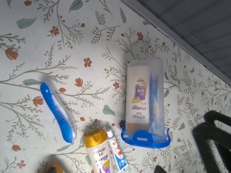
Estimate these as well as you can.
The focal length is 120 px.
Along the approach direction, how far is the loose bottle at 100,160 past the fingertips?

0.091 meters

